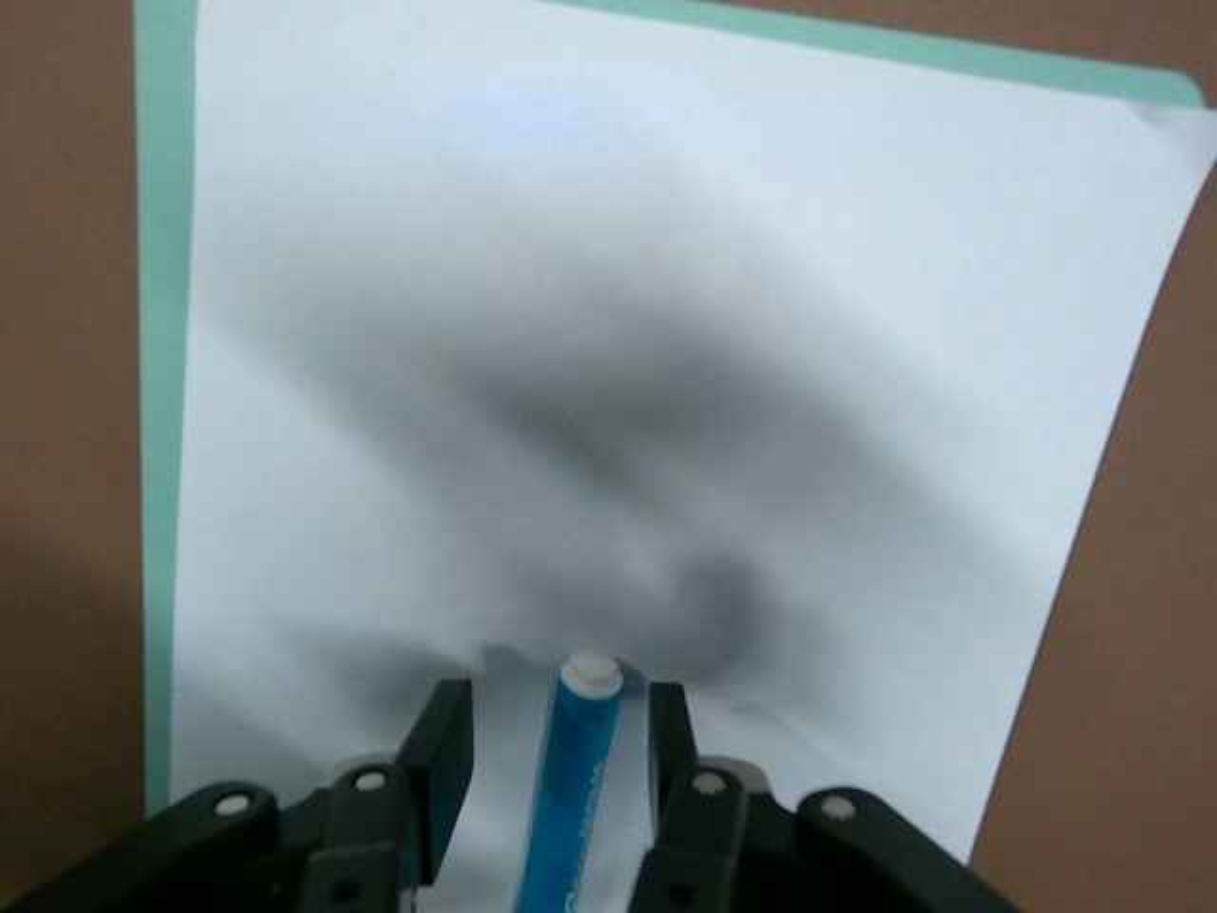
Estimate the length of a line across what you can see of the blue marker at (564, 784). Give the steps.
Actual span ≈ 1.5 cm
Endpoints: (540, 780), (598, 791)
Span in pixels = √((598 - 540)² + (791 - 780)²) = 59 px
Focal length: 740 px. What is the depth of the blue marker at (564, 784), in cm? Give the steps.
Depth = focal length · actual span / span in pixels = 740 · 1.5 / 59 = 18.8 cm
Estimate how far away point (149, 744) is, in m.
0.20
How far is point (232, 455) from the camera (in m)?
0.18
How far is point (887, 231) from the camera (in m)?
0.16
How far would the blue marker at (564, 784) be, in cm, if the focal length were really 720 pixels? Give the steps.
Depth = focal length · actual span / span in pixels = 720 · 1.5 / 59 = 18.3 cm
